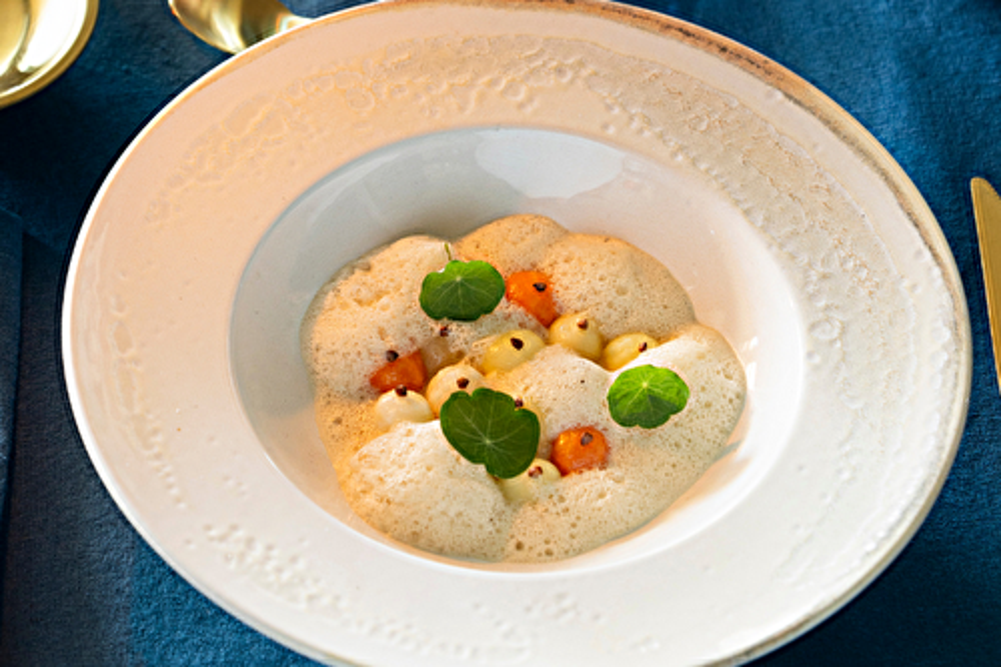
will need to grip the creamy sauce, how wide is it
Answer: About 118 millimeters
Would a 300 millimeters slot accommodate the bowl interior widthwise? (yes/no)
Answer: Yes
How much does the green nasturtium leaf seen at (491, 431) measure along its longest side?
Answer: About 27 millimeters
